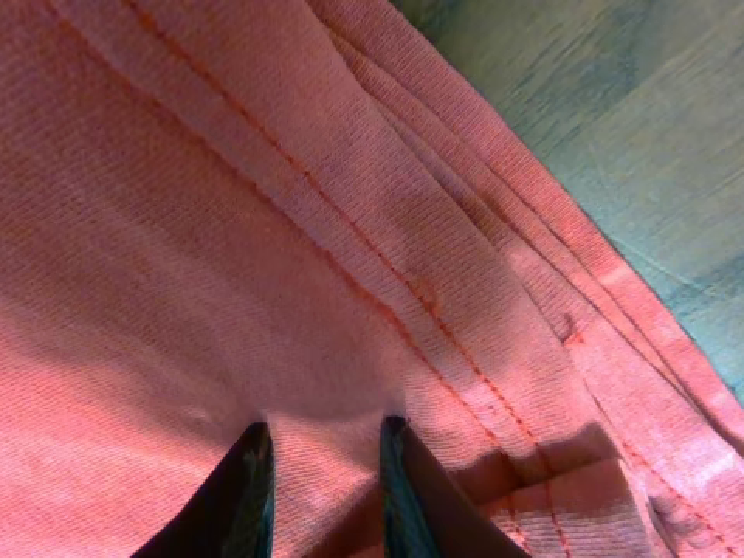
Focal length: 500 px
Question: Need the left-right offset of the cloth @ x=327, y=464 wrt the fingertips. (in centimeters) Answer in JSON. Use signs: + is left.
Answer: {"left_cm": -0.1}

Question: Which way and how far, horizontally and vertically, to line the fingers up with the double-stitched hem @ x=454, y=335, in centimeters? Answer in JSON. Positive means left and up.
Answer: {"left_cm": -2.1, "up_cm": 3.0}

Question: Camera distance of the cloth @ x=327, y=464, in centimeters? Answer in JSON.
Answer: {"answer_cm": 9.4}

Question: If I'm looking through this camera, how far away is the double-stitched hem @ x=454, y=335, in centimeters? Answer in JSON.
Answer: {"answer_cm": 7.8}

